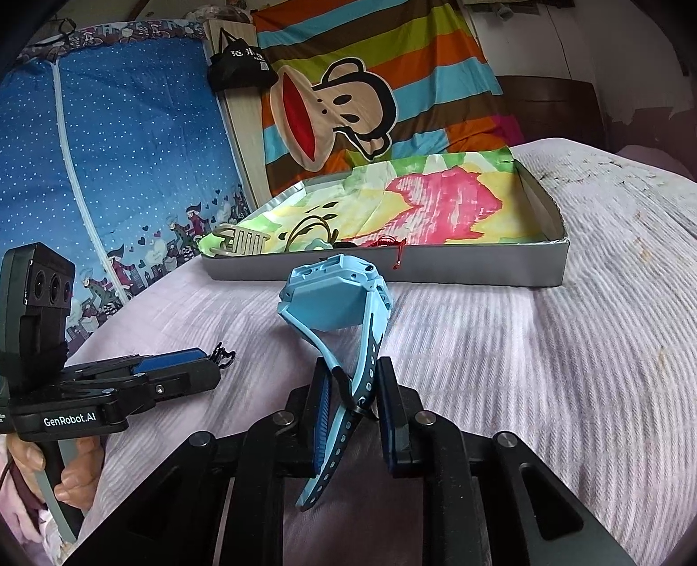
Estimate the camera's range to the blue watch at (336, 303). Roughly is fine.
It's about 5 inches away.
Where along the depth axis is the tray at (481, 274), counting from the camera? Roughly is fine.
Somewhere near 6 inches.
Is the distance from the camera to the bed at (548, 352) smaller than the distance from the camera to the point at (183, 223)? (Y/N)
Y
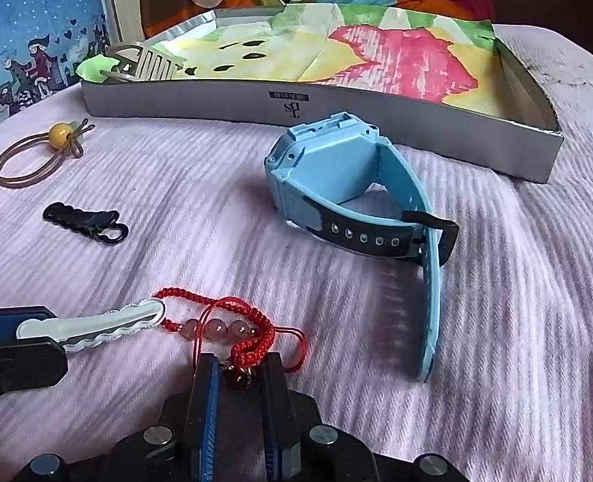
Estimate the camera's range to the point at (249, 153). Roughly is fine.
It's about 8 inches away.
Where along the depth axis is the point at (262, 99), counting from the camera? Roughly is fine.
Somewhere near 8 inches.
Is the distance from the camera to the point at (82, 219) smaller than the distance from the camera to the point at (360, 107)? (Y/N)
Y
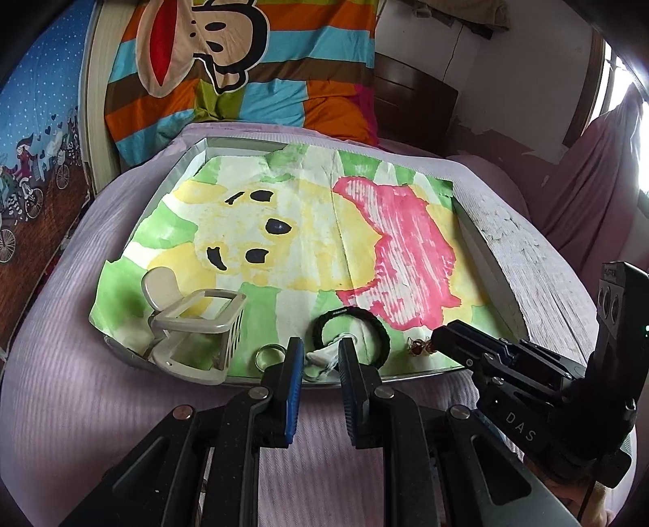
Estimate the camera's range to the paper at (412, 283). Roughly is fine.
It's about 9 inches away.
Where along the depth axis is the shallow tray at (491, 266), counting from the camera? Roughly is fine.
Somewhere near 10 inches.
Is the distance from the camera to the point at (248, 82) smaller than the distance from the camera to the point at (426, 476)? (Y/N)
N
